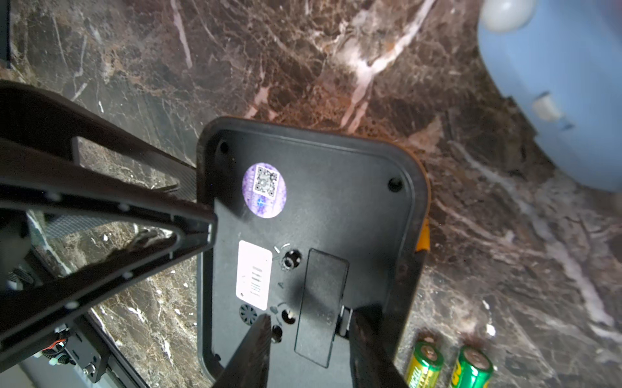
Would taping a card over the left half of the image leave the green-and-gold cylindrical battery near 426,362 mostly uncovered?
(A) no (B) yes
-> (B) yes
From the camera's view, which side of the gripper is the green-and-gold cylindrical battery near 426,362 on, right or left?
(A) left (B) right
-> (B) right
